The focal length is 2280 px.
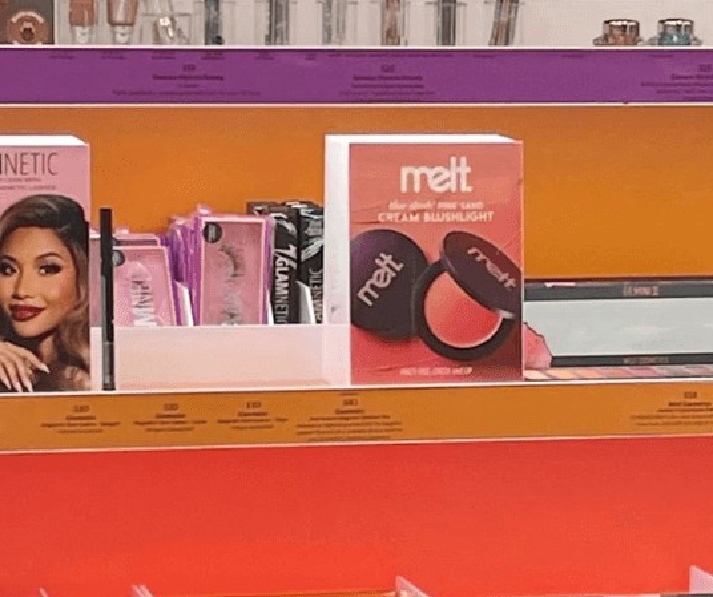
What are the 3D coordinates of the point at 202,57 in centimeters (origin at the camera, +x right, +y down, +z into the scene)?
(-20, -32, 304)

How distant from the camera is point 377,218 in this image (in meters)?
3.10

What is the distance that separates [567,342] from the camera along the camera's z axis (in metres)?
3.27

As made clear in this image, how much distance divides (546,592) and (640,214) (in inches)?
24.6

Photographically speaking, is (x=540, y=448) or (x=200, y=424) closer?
(x=200, y=424)

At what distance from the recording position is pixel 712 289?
331 centimetres

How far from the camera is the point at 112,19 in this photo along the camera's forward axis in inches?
122

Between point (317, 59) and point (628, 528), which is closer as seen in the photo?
point (317, 59)

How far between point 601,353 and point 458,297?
0.87 ft

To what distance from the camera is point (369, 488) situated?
3.61 metres

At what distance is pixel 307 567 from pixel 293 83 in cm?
89

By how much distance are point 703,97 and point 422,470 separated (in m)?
0.82

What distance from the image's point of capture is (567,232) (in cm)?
359

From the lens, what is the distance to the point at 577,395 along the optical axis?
316 centimetres

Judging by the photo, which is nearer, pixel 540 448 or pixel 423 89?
pixel 423 89

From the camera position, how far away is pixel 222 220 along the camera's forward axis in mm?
3185

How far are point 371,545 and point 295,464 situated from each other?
0.18 metres

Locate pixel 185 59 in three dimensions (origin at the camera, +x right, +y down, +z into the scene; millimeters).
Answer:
(-227, -318, 3034)

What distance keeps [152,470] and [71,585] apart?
22 cm

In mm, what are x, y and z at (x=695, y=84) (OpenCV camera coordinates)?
(468, -296, 3140)

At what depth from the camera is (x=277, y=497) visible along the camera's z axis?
3.59 meters
